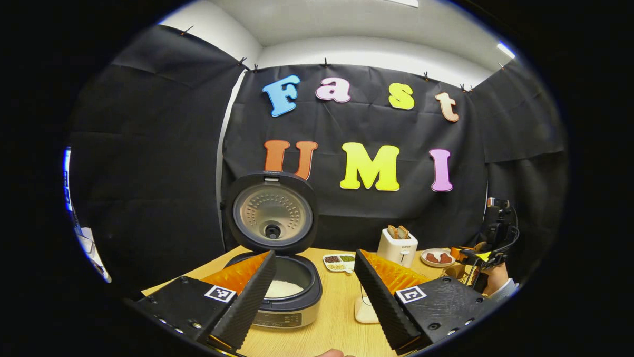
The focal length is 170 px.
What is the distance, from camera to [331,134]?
35.66 inches

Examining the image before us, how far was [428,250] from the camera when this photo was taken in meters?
0.62

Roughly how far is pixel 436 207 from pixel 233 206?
0.96 meters

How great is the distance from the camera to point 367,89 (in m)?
0.89

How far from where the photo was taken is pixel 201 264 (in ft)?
2.29

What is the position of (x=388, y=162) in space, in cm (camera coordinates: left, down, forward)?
(-39.2, -10.3, 86.1)

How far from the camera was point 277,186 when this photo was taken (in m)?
0.36

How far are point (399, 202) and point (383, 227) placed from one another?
0.587ft

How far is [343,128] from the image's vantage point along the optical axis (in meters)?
0.90

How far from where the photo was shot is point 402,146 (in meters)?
0.86

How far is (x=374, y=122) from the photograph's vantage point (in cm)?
88.0

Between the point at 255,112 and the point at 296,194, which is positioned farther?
the point at 255,112

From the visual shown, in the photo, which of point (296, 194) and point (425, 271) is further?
point (425, 271)

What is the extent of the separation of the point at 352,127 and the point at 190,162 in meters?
0.92

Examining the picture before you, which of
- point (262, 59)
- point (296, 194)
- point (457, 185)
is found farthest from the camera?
point (262, 59)

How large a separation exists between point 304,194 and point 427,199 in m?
0.76

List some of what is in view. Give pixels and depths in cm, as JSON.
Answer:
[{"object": "rice cooker", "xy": [280, 284], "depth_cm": 37.0}]

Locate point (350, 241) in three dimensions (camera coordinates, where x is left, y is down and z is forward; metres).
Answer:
(-0.179, 0.391, 0.845)
